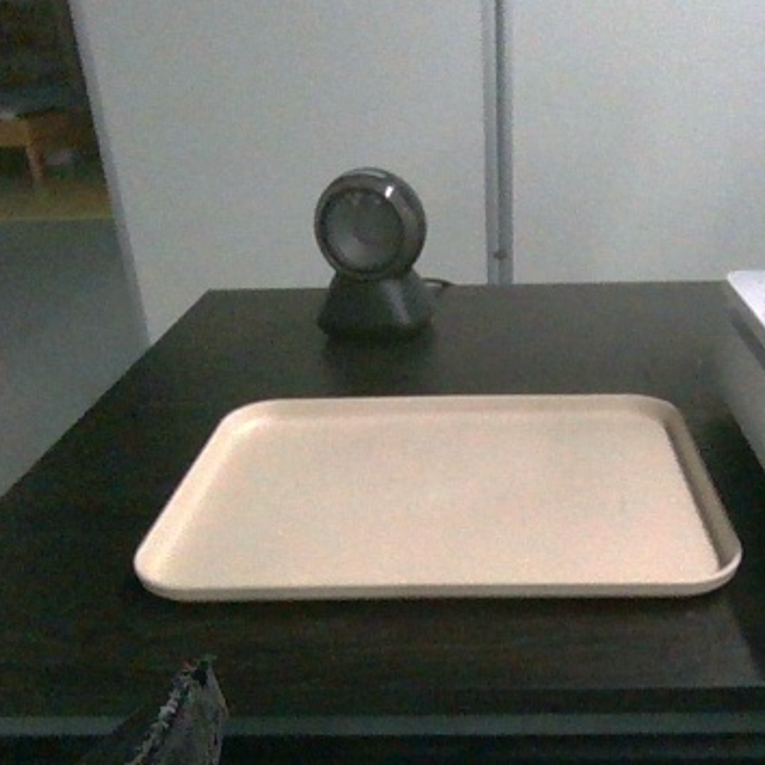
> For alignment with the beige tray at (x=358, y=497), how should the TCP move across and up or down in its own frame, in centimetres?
left: 8.8 centimetres, then down: 18.3 centimetres
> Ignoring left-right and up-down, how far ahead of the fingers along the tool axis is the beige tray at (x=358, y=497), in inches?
14.4 inches
